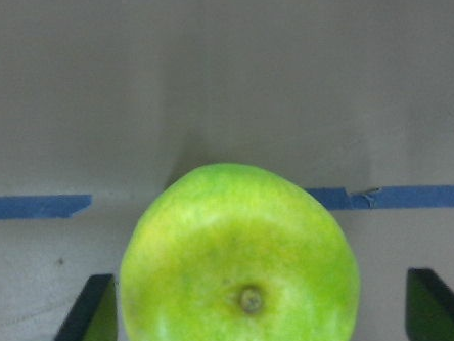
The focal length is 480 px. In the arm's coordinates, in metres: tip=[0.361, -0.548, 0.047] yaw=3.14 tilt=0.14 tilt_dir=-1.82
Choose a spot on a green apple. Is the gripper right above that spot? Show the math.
Green apple: pixel (240, 265)
Going straight down, the gripper lands at: (256, 282)
Error right in the picture ≈ -0.005 m
Error up in the picture ≈ 0.007 m
Picture right, in the arm's axes = (cos(yaw), sin(yaw)) = (cos(3.14), sin(3.14)) = (-1.000, 0.002)
Picture up, in the arm's axes = (-sin(yaw), cos(yaw)) = (-0.002, -1.000)
Move = error right × picture right + error up × picture up = -0.005 × (-1.000, 0.002) + 0.007 × (-0.002, -1.000) = (0.005, -0.007) m
New position = tip + move = (0.361, -0.548) + (0.005, -0.007) = (0.366, -0.555) m
Distance to move = √(0.005² + (-0.007)²) = 0.009 m
Lined up (within 0.02 m)? 0.009 < 0.02, so yes
